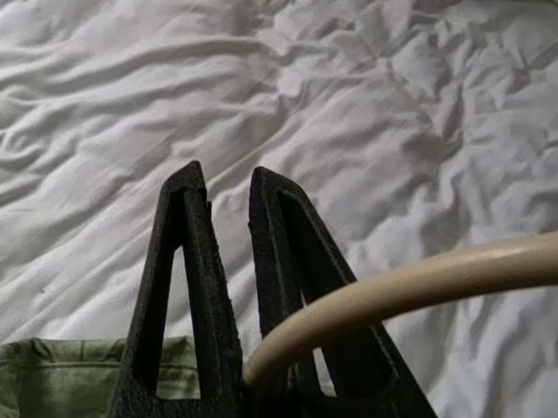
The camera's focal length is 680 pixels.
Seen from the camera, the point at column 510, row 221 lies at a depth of 70 centimetres.
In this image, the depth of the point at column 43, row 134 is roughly 63 centimetres.
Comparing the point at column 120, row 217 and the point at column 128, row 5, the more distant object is the point at column 128, row 5.
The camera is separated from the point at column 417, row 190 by 69 centimetres.
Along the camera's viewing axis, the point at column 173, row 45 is 71 centimetres out.
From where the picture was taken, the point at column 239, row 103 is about 70 centimetres away.
